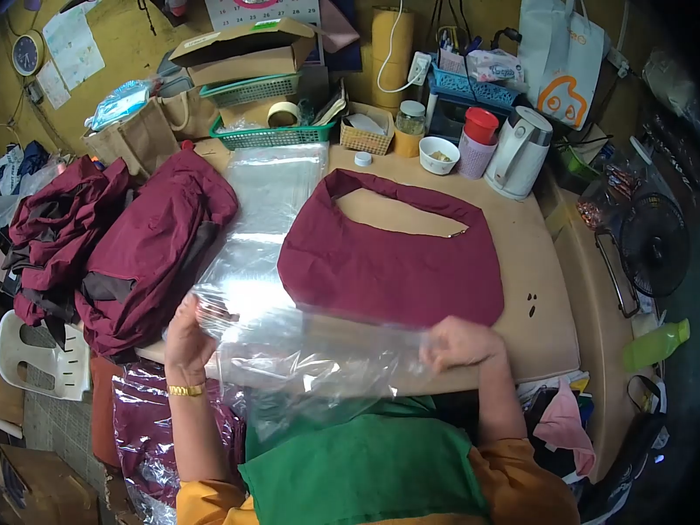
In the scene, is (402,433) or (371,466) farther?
(402,433)

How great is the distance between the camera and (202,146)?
0.68m

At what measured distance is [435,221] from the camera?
53.0 cm

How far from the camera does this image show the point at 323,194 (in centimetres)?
49.6

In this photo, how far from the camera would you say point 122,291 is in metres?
0.36

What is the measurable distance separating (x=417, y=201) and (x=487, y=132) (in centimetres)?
24.8

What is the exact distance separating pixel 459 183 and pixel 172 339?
0.66 meters

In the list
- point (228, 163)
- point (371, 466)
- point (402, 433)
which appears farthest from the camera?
point (228, 163)

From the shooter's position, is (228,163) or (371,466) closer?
(371,466)

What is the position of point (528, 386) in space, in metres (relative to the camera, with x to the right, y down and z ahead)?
(0.378, 0.249, 0.422)

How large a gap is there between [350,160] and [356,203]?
0.489 ft

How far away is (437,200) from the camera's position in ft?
1.67

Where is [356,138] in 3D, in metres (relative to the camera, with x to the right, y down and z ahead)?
(0.020, -0.300, 0.604)

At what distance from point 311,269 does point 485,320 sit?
30.9 cm

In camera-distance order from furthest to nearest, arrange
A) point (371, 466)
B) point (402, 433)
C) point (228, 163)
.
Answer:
1. point (228, 163)
2. point (402, 433)
3. point (371, 466)

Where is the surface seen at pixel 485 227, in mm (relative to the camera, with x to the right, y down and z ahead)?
(268, -69, 481)

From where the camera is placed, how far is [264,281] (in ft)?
1.52

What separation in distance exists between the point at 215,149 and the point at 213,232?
0.37 m

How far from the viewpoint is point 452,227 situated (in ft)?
1.70

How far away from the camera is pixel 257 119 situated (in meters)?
0.77

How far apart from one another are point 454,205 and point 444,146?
0.702 feet

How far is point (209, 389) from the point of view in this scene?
52.2 centimetres
